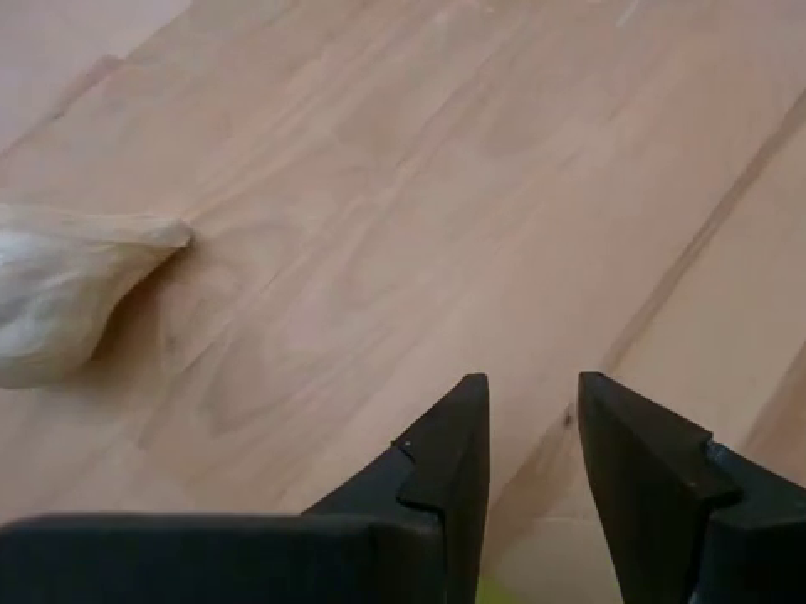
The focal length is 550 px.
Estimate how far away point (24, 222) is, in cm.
13.2
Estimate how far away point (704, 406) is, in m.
0.16
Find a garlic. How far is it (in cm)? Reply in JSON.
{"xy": [31, 287], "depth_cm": 12.9}
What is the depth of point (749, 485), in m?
0.06
